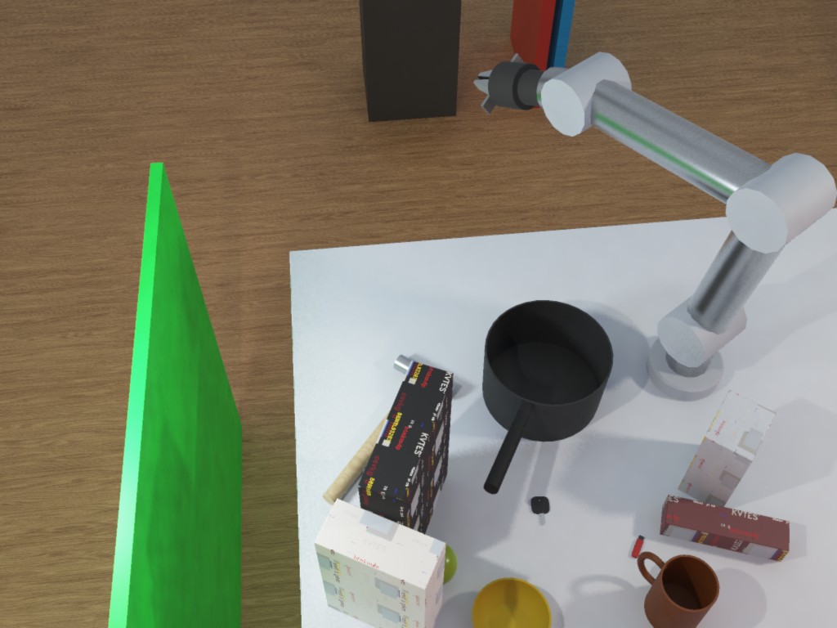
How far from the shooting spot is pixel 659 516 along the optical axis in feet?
4.603

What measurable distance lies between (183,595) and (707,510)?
2.599 ft

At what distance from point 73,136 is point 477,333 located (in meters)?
1.760

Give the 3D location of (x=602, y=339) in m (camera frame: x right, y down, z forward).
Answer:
(0.294, 0.041, 1.475)

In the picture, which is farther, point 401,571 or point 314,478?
point 314,478

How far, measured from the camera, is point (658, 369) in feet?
4.984

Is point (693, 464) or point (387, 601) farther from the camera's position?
point (693, 464)

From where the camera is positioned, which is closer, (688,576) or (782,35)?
(688,576)

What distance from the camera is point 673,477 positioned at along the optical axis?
56.77 inches

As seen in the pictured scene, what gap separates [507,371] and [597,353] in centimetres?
15.2

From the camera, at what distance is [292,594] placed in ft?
6.479

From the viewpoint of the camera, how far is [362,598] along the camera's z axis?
1.226m

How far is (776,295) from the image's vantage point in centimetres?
165.5

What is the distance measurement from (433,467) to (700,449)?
1.262 ft

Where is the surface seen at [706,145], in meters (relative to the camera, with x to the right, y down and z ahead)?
(0.385, -0.226, 1.238)

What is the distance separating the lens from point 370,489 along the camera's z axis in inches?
43.70

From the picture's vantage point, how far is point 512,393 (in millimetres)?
1396

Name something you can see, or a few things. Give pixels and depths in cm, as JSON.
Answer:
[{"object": "key", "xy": [540, 507], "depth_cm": 140.7}, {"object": "pot", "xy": [543, 372], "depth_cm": 155.1}]
